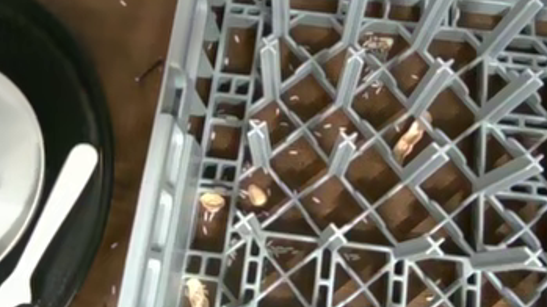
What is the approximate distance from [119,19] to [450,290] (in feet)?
1.083

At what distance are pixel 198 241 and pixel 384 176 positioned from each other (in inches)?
5.71

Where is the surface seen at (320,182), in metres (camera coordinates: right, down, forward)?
(0.034, 0.021, 0.369)

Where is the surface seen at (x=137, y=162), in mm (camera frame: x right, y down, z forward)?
(-104, 7, 389)

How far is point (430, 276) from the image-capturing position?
1.162ft

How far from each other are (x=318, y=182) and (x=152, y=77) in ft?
0.518

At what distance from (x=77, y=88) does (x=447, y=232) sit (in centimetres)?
30.1

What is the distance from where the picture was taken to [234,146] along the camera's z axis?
383 mm

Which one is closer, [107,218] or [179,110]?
[179,110]

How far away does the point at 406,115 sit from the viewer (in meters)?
0.381

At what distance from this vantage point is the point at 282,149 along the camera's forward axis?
38.2cm

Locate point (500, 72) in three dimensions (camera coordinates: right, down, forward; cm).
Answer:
(17.4, -6.2, 38.9)

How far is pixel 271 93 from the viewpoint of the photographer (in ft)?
1.234

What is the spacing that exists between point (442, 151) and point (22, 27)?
0.345m

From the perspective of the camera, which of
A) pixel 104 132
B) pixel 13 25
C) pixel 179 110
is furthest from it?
pixel 13 25

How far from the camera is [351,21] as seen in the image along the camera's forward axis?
0.375m

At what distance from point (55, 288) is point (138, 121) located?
13.6 centimetres

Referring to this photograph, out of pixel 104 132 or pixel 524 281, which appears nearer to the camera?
pixel 524 281

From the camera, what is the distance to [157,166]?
28.5 cm

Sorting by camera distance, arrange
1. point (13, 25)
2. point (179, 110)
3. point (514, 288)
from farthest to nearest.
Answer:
point (13, 25) > point (514, 288) > point (179, 110)

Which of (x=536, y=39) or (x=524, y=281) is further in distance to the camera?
(x=536, y=39)

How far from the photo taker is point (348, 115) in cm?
38.2

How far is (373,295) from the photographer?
0.351 m
